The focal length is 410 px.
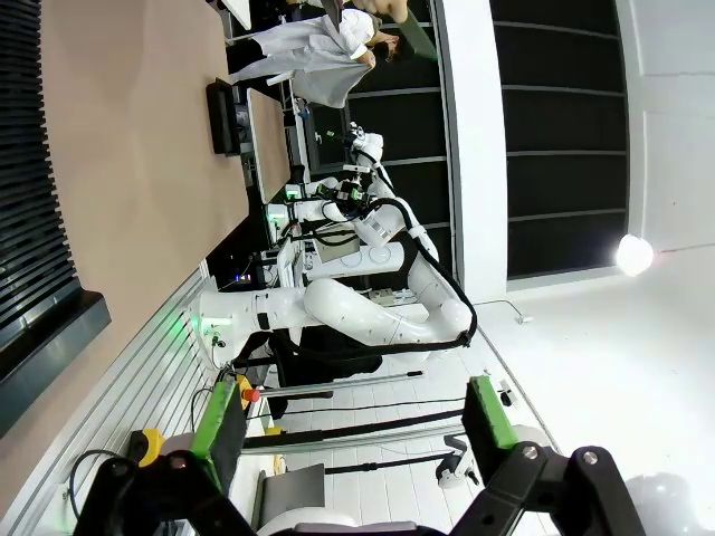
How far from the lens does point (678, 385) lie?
3000 millimetres

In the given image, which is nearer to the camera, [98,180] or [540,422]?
[98,180]

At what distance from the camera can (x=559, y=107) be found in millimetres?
4638

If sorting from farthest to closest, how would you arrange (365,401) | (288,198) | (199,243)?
(365,401)
(288,198)
(199,243)

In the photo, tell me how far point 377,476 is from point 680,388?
3.090 m

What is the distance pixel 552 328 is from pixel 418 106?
3.138 metres

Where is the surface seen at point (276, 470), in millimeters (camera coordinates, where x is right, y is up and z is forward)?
(-286, -703, 1311)

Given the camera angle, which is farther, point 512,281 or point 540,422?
point 512,281

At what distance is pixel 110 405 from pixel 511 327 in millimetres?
4642

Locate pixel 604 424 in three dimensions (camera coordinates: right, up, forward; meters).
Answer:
(2.151, -1.306, 2.873)

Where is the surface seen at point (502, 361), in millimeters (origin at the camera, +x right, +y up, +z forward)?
(1446, -866, 3787)

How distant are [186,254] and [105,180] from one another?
250 mm

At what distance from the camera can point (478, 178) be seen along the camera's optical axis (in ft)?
15.358

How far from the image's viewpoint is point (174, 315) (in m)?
0.869

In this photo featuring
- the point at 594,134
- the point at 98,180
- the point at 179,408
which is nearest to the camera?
the point at 98,180

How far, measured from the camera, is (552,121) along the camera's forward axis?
15.430 ft

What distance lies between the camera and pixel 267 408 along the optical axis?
4.458ft

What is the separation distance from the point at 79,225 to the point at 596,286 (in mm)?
6117

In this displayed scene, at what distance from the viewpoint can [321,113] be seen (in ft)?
15.132

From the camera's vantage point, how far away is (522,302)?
200.40 inches

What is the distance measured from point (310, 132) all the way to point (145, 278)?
14.316ft

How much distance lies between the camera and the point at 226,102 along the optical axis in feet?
2.953
